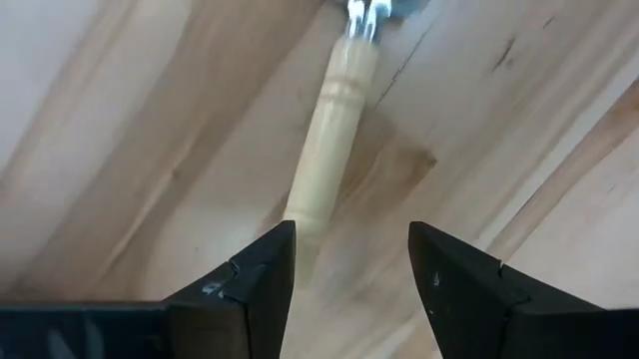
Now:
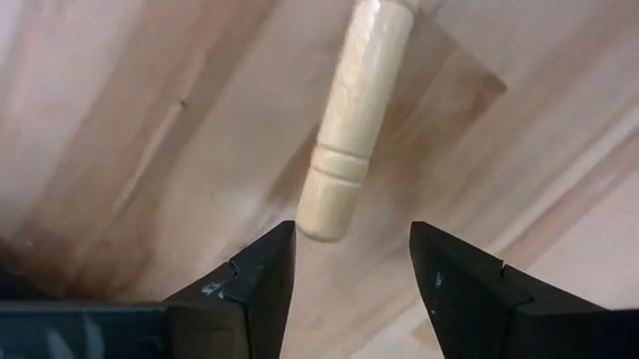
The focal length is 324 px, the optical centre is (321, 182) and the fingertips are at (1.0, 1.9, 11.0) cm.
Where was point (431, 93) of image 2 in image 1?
[377, 167]
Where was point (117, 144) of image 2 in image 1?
[114, 206]
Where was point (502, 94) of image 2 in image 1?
[434, 164]
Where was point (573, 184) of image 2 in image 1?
[498, 234]
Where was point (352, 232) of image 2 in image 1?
[319, 277]
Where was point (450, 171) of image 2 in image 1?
[398, 226]
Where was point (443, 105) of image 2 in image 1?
[387, 175]
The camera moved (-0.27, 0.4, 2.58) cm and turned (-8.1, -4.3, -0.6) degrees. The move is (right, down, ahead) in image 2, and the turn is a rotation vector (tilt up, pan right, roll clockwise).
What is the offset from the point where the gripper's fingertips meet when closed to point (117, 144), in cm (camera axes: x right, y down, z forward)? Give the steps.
In image 1: (114, 206)
Lens distortion: small
Corrected for the turn = (114, 206) rotated by (8.1, 4.3, 0.6) degrees = (147, 158)
Disparity in x = 147 - 117 = 30 px
Pixels from centre = 147 - 321 = -174 px
Depth = (focal length * move right - pixels from centre * move ahead) / disparity = (324 * (-0.27) - (-174) * 2.58) / 30 = (-87.48 - (-448.92)) / 30 = 361.44 / 30 = 12.0 cm
Right of the camera = (x - centre x) * depth / focal length = (117 - 321) * 12.0 / 324 = -7.6 cm
Down from the camera = (y - centre y) * depth / focal length = (144 - 182) * 12.0 / 324 = -1.4 cm
Offset = (right, down, depth) - fingertips = (-7.6, -1.4, 12.0) - (1.0, 1.9, 11.0) = (-8.6, -3.3, 1.0) cm
Is that point where the fingertips would close? no
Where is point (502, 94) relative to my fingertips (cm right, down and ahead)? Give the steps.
In image 1: (434, 164)
Lens distortion: small
Corrected for the turn = (434, 164) rotated by (8.1, 4.3, 0.6) degrees = (465, 117)
Disparity in x = 465 - 502 = -37 px
Pixels from centre = 465 - 321 = 144 px
Depth = (focal length * move right - pixels from centre * move ahead) / disparity = (324 * (-0.27) - 144 * 2.58) / (-37) = (-87.48 - 371.52) / (-37) = -459 / (-37) = 12.4 cm
Right of the camera = (x - centre x) * depth / focal length = (502 - 321) * 12.4 / 324 = 6.9 cm
Down from the camera = (y - centre y) * depth / focal length = (94 - 182) * 12.4 / 324 = -3.4 cm
Offset = (right, down, depth) - fingertips = (6.9, -3.4, 12.4) - (1.0, 1.9, 11.0) = (5.9, -5.3, 1.4) cm
Is that point where the fingertips would close? no
